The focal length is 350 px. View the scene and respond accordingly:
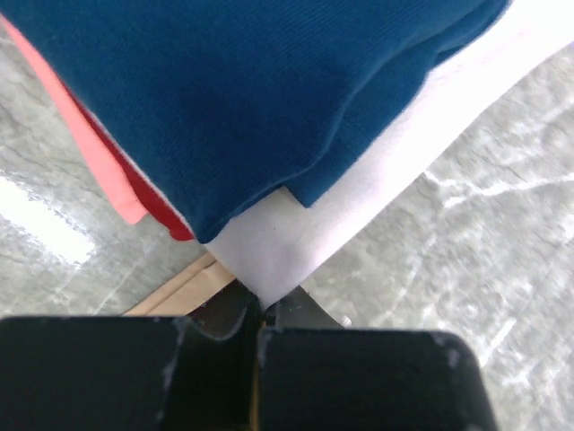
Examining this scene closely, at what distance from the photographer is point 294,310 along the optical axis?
8.5cm

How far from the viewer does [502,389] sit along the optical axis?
0.329 meters

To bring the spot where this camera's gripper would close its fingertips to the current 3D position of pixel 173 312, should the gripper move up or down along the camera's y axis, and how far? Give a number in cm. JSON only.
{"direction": "down", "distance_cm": 3.8}

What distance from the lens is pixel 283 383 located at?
3.0 centimetres

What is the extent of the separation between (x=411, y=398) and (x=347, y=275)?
221mm

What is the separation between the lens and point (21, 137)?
0.170m

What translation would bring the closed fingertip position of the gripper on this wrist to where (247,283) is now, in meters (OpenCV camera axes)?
(-0.005, 0.002, -0.045)

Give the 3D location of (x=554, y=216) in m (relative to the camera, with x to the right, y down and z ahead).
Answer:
(0.235, -0.001, 0.303)

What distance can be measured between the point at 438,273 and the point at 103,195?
9.45 inches

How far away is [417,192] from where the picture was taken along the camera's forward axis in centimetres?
25.1

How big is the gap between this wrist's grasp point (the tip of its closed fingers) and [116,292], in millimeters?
107

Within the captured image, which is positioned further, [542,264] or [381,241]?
[542,264]

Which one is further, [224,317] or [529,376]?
[529,376]

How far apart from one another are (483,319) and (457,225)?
3.76 inches

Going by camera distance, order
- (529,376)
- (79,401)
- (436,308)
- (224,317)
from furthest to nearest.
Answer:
(529,376), (436,308), (224,317), (79,401)

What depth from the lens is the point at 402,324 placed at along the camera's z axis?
0.894 ft

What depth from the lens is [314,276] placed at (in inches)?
9.37

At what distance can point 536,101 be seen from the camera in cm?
26.9

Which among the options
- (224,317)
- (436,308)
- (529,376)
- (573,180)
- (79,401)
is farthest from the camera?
(529,376)

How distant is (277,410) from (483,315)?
0.328 metres

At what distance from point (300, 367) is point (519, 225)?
325 mm

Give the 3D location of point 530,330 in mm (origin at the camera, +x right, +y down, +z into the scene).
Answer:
(229, 106, 325)

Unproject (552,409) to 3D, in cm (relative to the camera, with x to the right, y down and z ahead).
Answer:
(27.8, 20.0, 36.2)

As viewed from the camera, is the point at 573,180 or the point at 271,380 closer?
the point at 271,380

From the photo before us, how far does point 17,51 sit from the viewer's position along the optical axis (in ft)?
0.534

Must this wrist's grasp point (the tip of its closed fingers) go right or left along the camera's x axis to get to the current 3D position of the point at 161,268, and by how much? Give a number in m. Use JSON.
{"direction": "left", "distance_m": 0.067}
